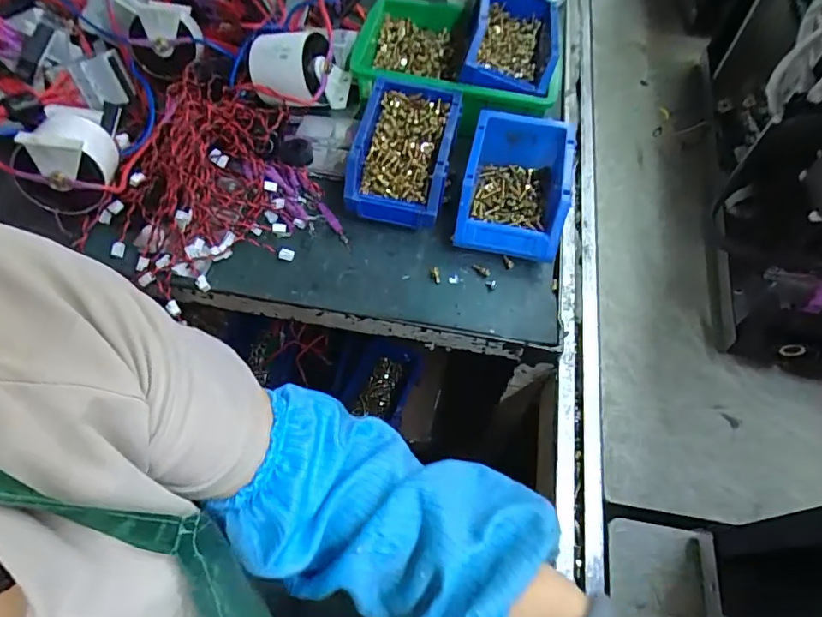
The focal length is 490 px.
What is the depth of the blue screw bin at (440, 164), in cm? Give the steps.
Edge pixels: (413, 86), (385, 223)
Real size ≈ 16.4 cm
Size in pixels = √((413 - 385)² + (223 - 86)²) = 140 px
Distance = focal length · real size / size in pixels = 490 · 16.4 / 140 = 57.4 cm
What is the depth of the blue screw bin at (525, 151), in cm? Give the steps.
Edge pixels: (529, 116), (504, 255)
Real size ≈ 15.8 cm
Size in pixels = √((529 - 504)² + (255 - 116)²) = 141 px
Distance = focal length · real size / size in pixels = 490 · 15.8 / 141 = 54.9 cm
